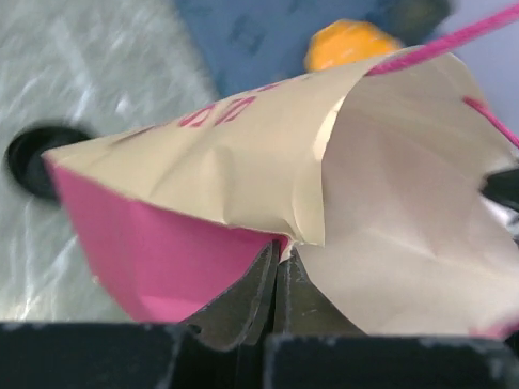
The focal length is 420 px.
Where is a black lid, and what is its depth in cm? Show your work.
Position in the image: (26, 165)
Edges: (23, 190), (60, 124)
Span in the image = sqrt((60 - 23)^2 + (190 - 124)^2) = 76 px
True span: about 7.4 cm
Depth = focal length * true span / span in the image = 420 * 7.4 / 76 = 40.9 cm
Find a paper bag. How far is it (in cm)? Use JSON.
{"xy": [175, 202], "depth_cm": 14.5}
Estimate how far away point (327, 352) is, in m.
0.033
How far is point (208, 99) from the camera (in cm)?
53.3
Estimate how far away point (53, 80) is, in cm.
45.7
